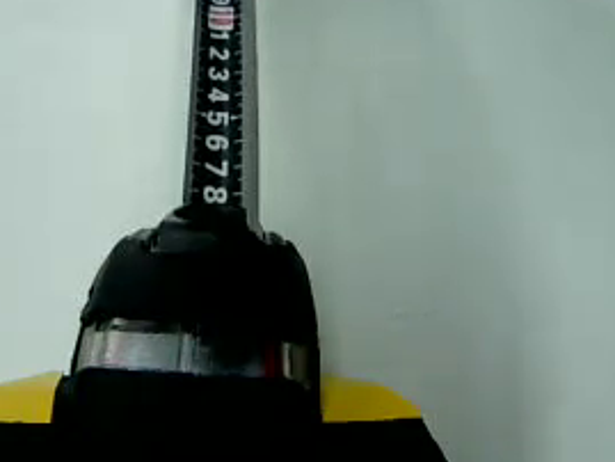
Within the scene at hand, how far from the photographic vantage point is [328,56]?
200mm

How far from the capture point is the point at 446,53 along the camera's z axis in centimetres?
21.0

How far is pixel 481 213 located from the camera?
0.605 ft

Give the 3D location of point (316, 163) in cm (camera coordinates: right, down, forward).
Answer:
(0.3, -2.5, 18.1)

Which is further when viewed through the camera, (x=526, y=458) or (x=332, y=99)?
(x=332, y=99)

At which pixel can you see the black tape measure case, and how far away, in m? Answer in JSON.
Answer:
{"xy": [193, 328], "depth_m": 0.072}

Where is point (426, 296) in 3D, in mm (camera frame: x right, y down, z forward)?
(43, 24, 170)

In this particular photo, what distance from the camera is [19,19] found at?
7.29 inches

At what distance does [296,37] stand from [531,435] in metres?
0.191

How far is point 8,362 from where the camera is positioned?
139 millimetres

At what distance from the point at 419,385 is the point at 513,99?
0.133 m

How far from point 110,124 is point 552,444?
214 mm

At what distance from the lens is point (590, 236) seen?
0.622 feet

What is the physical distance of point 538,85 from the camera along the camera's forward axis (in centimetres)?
21.3

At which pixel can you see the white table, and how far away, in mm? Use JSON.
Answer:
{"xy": [465, 158], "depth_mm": 192}

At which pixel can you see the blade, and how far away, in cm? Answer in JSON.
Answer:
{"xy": [218, 56], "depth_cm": 18.2}

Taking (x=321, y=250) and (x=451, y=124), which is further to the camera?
(x=451, y=124)

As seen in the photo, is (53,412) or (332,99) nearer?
(53,412)

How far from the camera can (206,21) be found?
0.613 ft

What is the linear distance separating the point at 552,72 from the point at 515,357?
5.62 inches
